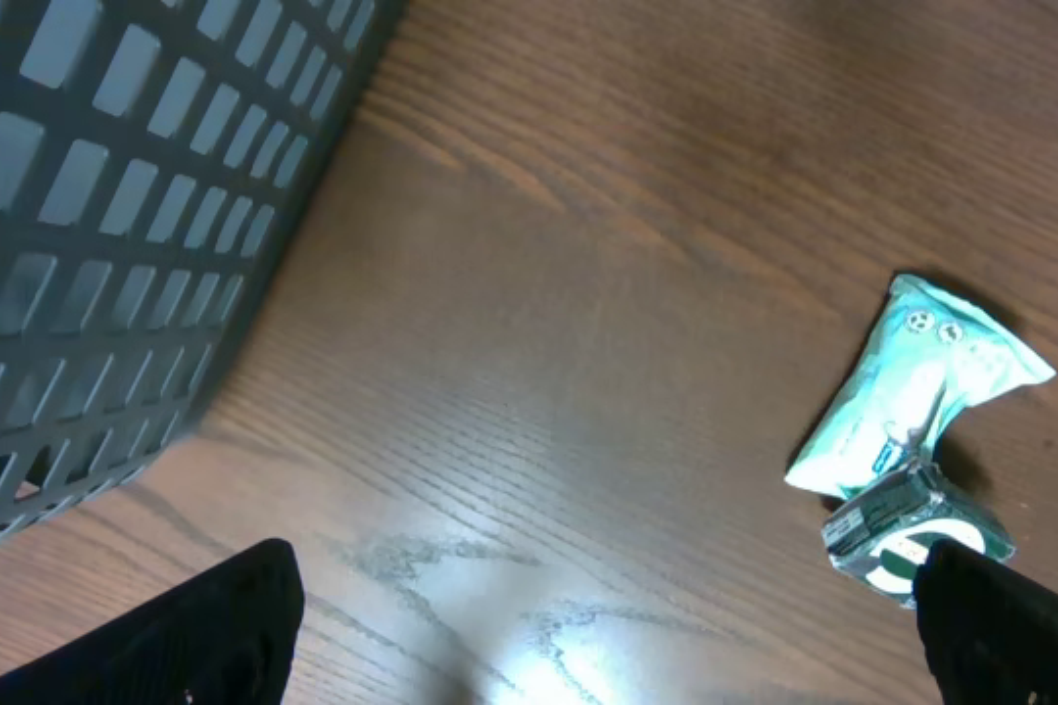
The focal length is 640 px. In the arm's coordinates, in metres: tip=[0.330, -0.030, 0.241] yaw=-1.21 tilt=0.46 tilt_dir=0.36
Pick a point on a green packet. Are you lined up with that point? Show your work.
Green packet: at (913, 510)
Where the gripper would land: (599, 419)
Gap right in the image ≈ 0.144 m
Gap up in the image ≈ -0.035 m
Image right, in the arm's axes = (cos(yaw), sin(yaw)) = (cos(-1.21), sin(-1.21)) = (0.353, -0.936)
Image up, in the arm's axes = (-sin(yaw), cos(yaw)) = (0.936, 0.353)
Move = gap right × image right + gap up × image up = 0.144 × (0.353, -0.936) + (-0.035) × (0.936, 0.353) = (0.018, -0.147) m
Target = tip + move = (0.330, -0.030) + (0.018, -0.147) = (0.348, -0.177) m
Distance to move = √(0.018² + (-0.147)²) = 0.148 m
Lined up (within 0.02 m)? 0.148 ≥ 0.02, so no
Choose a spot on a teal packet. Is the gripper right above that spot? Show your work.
Teal packet: at (943, 361)
Where the gripper would land: (599, 419)
Gap right in the image ≈ 0.168 m
Gap up in the image ≈ 0.034 m
Image right, in the arm's axes = (cos(yaw), sin(yaw)) = (cos(-1.21), sin(-1.21)) = (0.353, -0.936)
Image up, in the arm's axes = (-sin(yaw), cos(yaw)) = (0.936, 0.353)
Move = gap right × image right + gap up × image up = 0.168 × (0.353, -0.936) + 0.034 × (0.936, 0.353) = (0.091, -0.145) m
Target = tip + move = (0.330, -0.030) + (0.091, -0.145) = (0.421, -0.175) m
Distance to move = √(0.091² + (-0.145)²) = 0.171 m
Lined up (within 0.02 m)? 0.171 ≥ 0.02, so no
